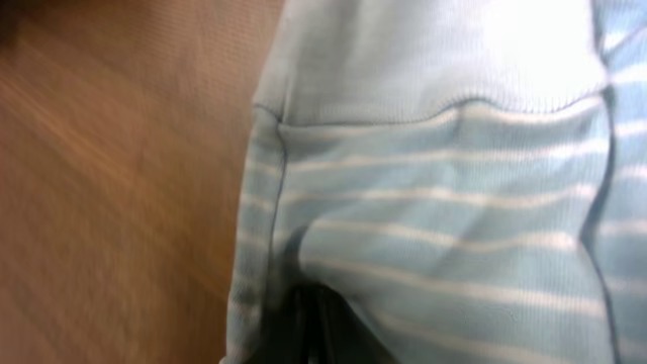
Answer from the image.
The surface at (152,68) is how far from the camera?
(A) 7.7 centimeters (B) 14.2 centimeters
(B) 14.2 centimeters

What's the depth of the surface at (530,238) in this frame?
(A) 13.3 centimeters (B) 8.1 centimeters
(B) 8.1 centimeters

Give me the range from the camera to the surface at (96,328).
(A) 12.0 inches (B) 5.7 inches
(B) 5.7 inches

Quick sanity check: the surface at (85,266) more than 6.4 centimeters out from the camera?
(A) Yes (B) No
(A) Yes

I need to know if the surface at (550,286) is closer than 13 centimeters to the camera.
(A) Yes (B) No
(A) Yes

